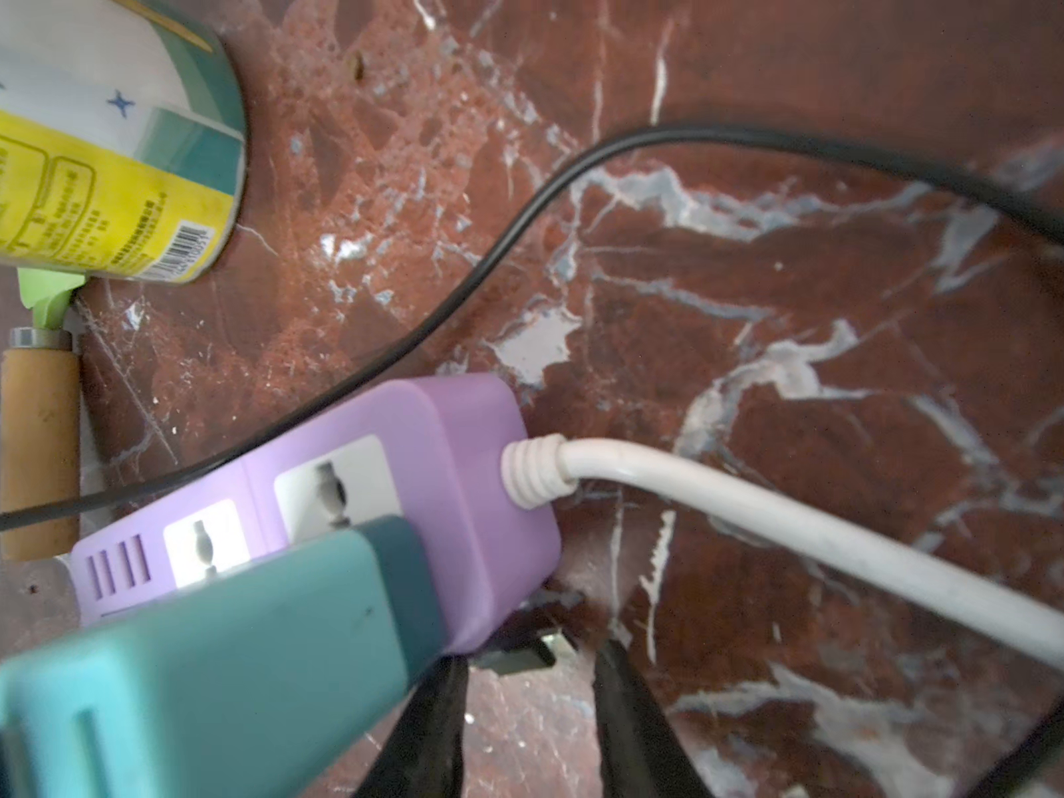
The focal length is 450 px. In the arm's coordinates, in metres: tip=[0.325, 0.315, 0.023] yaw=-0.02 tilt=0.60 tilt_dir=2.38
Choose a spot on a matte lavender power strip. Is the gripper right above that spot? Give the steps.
Matte lavender power strip: pixel (423, 433)
Spot straight below the gripper: (548, 633)
Gap right in the image ≈ -0.012 m
Gap up in the image ≈ 0.047 m
Image right, in the arm's axes = (cos(yaw), sin(yaw)) = (cos(-0.02), sin(-0.02)) = (1.000, -0.020)
Image up, in the arm's axes = (-sin(yaw), cos(yaw)) = (0.020, 1.000)
Move = gap right × image right + gap up × image up = -0.012 × (1.000, -0.020) + 0.047 × (0.020, 1.000) = (-0.011, 0.047) m
New position = tip + move = (0.325, 0.315) + (-0.011, 0.047) = (0.314, 0.362) m
Distance to move = √((-0.011)² + 0.047²) = 0.048 m
Lined up (within 0.02 m)? 0.048 ≥ 0.02, so no
